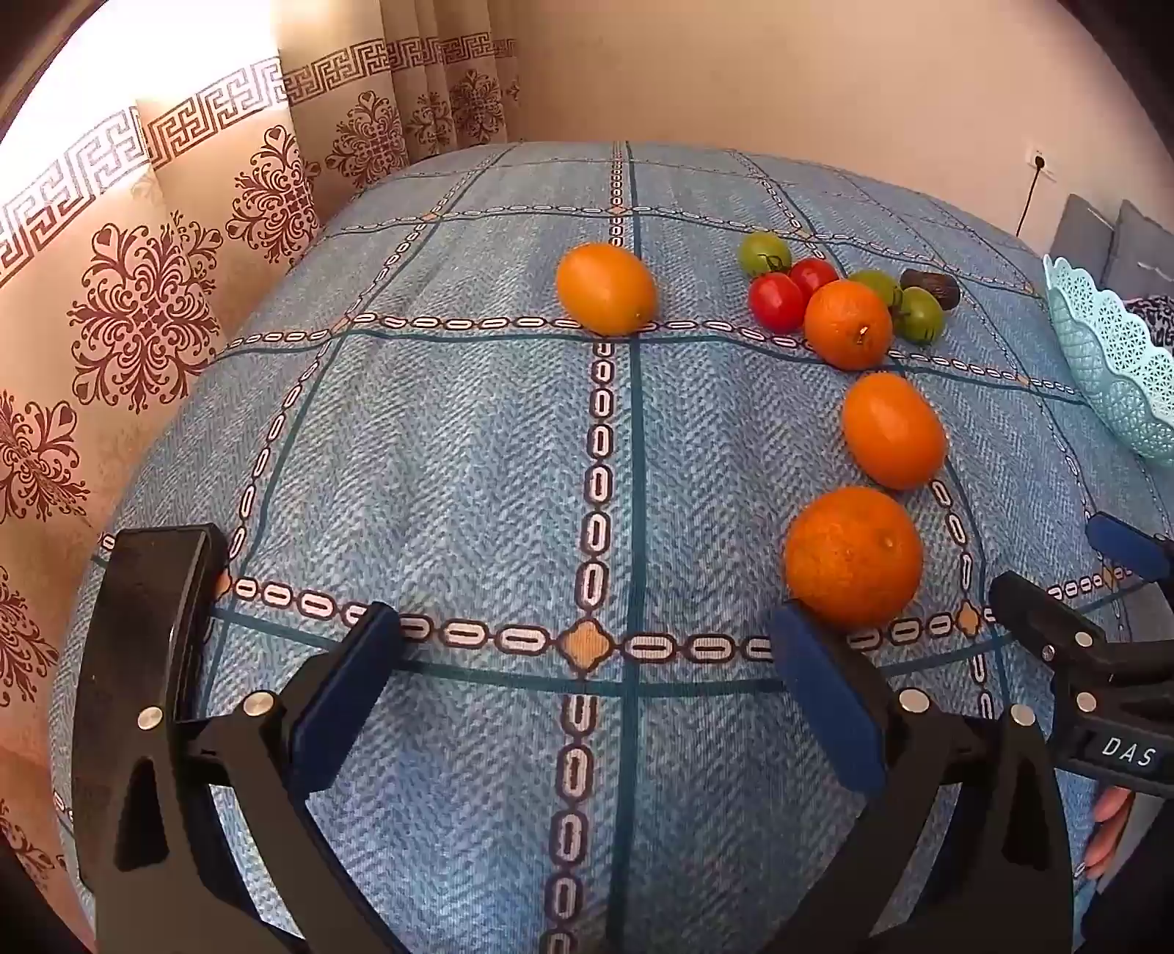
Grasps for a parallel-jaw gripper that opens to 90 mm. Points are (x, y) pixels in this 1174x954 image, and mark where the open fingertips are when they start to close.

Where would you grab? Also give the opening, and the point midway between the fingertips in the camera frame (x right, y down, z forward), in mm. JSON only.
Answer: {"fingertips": [[530, 305], [679, 307]], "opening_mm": 62, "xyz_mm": [10, -73, 176]}

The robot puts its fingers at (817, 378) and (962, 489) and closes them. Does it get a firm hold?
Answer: Yes

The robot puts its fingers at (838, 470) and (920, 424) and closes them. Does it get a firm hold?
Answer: Yes

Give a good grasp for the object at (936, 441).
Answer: [[821, 385], [950, 506]]

